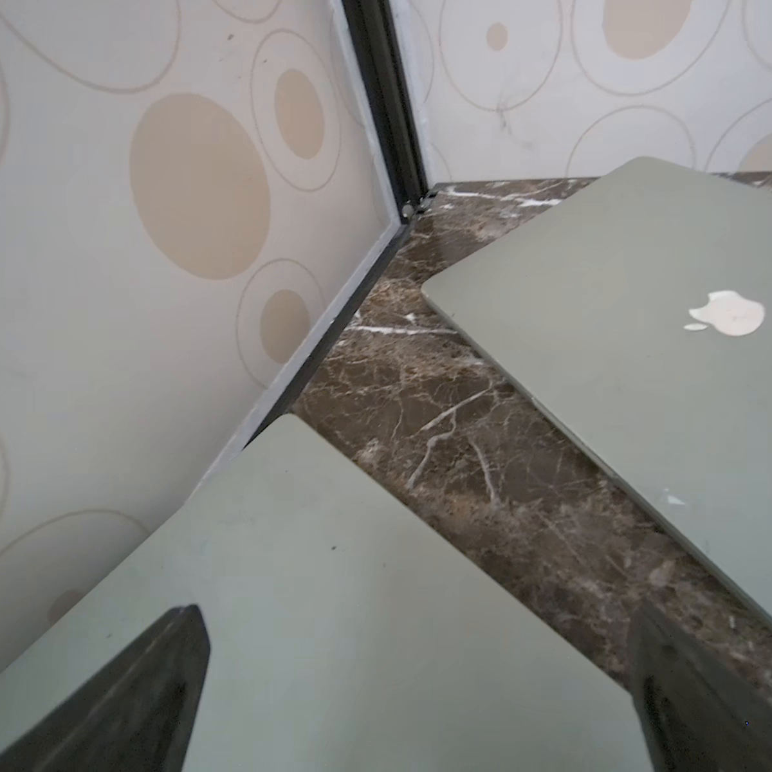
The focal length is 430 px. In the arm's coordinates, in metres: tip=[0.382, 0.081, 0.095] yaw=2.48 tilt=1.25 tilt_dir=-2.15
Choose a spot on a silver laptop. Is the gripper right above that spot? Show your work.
Silver laptop: pixel (321, 601)
Spot straight below the gripper: (460, 702)
Gap right in the image ≈ -0.055 m
Gap up in the image ≈ 0.035 m
Image right, in the arm's axes = (cos(yaw), sin(yaw)) = (cos(2.48), sin(2.48)) = (-0.789, 0.614)
Image up, in the arm's axes = (-sin(yaw), cos(yaw)) = (-0.614, -0.789)
Move = gap right · image right + gap up · image up = -0.055 · (-0.789, 0.614) + 0.035 · (-0.614, -0.789) = (0.022, -0.061) m
Goal = tip + move = (0.382, 0.081) + (0.022, -0.061) = (0.404, 0.020) m
Length of the move = √(0.022² + (-0.061)²) = 0.065 m
Lined up (within 0.02 m)? 0.065 ≥ 0.02, so no
